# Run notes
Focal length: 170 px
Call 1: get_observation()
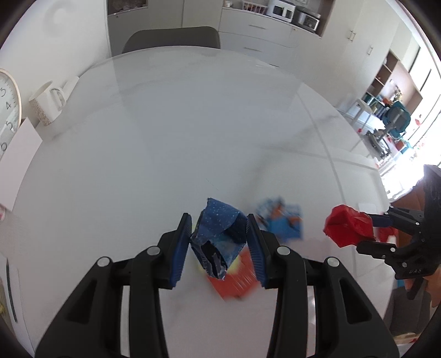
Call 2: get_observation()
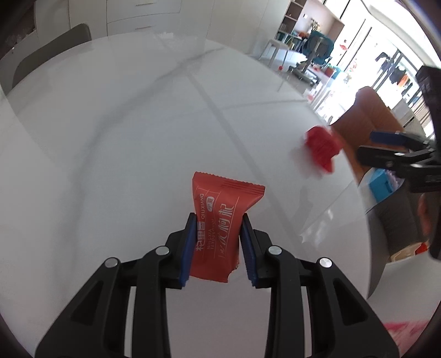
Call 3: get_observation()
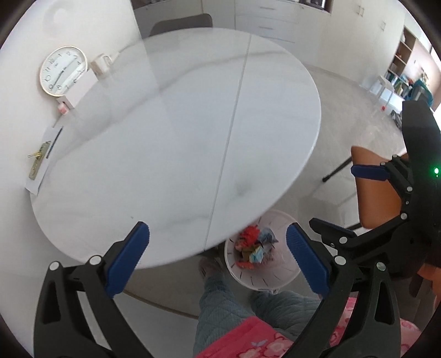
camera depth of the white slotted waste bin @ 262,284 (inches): 18.6
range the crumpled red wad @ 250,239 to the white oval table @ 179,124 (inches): 18.6
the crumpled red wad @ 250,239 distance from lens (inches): 23.8
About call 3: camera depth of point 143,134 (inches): 14.7
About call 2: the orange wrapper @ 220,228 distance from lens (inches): 4.2
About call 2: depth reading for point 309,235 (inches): 7.6
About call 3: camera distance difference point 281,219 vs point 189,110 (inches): 5.0
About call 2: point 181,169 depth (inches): 7.8
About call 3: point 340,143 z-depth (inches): 48.1
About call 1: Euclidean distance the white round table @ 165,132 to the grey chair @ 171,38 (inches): 25.8
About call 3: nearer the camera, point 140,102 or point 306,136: point 306,136
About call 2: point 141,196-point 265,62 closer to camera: point 141,196
